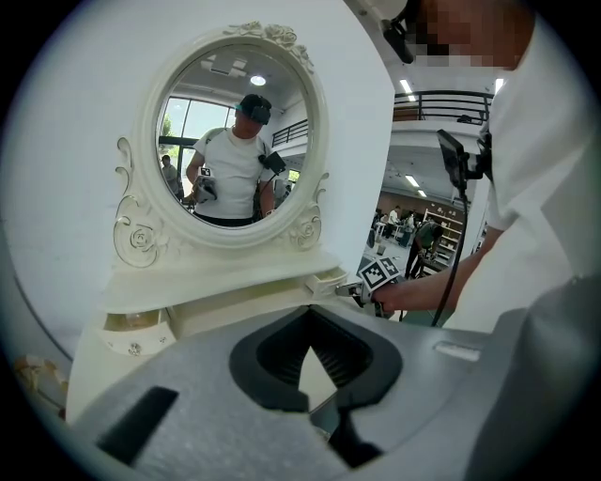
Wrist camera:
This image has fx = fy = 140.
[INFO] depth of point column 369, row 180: 30in
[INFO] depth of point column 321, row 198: 22in
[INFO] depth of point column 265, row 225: 17in
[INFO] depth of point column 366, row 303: 14in
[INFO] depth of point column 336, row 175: 22in
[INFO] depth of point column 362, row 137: 23in
